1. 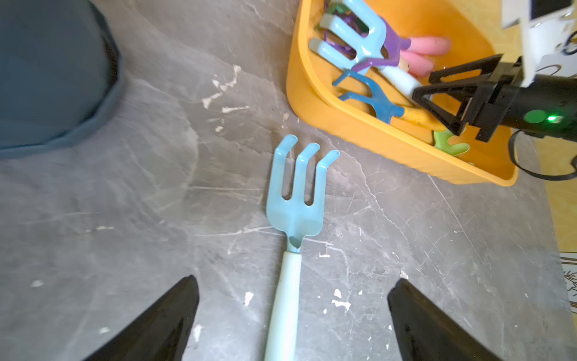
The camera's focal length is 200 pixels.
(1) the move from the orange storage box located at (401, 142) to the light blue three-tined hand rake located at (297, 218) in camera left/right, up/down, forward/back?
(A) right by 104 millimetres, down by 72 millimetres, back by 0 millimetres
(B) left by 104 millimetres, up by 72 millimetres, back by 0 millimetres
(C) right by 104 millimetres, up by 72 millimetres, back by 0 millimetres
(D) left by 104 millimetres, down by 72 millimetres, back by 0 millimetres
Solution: (D) left by 104 millimetres, down by 72 millimetres, back by 0 millimetres
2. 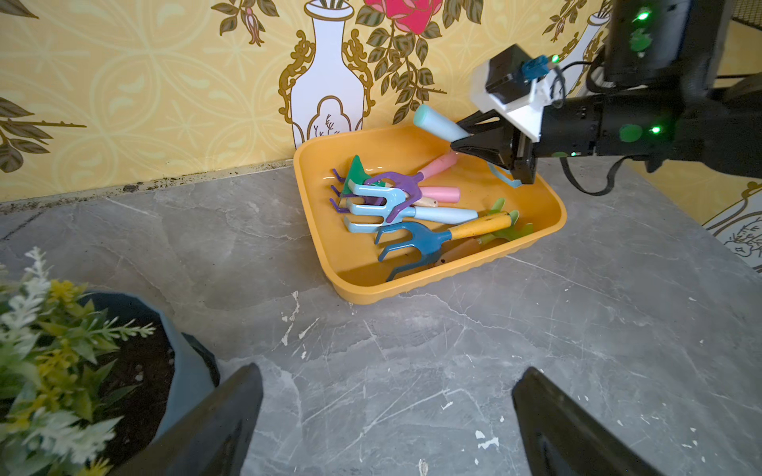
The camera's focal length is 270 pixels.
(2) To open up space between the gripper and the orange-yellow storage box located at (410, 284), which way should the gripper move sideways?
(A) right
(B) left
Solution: (B) left
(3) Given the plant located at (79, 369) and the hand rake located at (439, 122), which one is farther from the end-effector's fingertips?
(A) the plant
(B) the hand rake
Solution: (B) the hand rake
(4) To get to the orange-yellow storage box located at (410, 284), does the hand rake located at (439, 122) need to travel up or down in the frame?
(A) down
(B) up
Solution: (A) down
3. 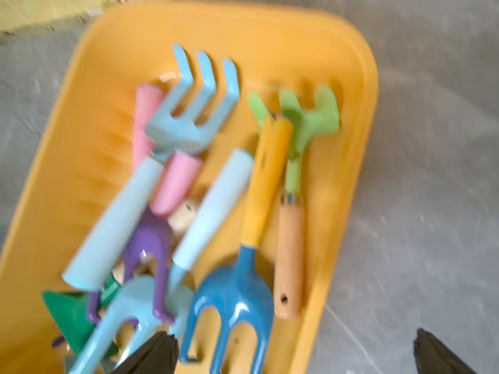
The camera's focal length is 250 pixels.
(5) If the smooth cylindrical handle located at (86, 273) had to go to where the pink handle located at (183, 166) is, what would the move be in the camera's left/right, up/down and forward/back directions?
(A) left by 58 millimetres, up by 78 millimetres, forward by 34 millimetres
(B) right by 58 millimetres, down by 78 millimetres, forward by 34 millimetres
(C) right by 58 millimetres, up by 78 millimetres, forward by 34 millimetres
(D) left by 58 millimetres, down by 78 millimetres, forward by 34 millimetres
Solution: (C) right by 58 millimetres, up by 78 millimetres, forward by 34 millimetres
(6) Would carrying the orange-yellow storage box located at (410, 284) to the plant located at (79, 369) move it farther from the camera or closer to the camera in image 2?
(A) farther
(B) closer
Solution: (B) closer
